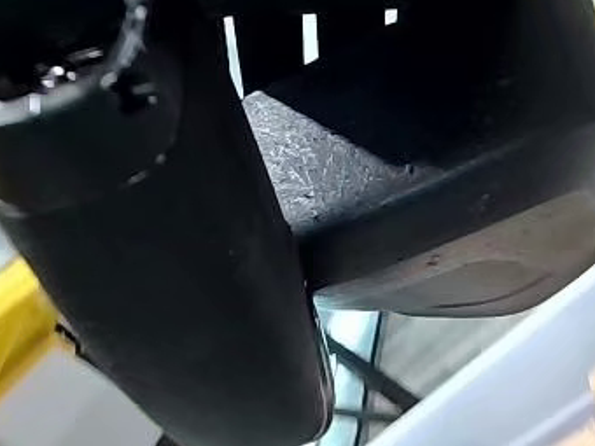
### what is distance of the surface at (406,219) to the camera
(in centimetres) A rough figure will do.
7 centimetres

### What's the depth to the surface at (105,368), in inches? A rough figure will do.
3 inches

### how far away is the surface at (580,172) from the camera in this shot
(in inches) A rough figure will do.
3 inches

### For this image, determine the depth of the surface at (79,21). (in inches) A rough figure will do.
2 inches

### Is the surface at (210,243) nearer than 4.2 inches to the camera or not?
yes

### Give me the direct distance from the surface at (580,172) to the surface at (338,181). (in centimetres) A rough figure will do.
3 centimetres

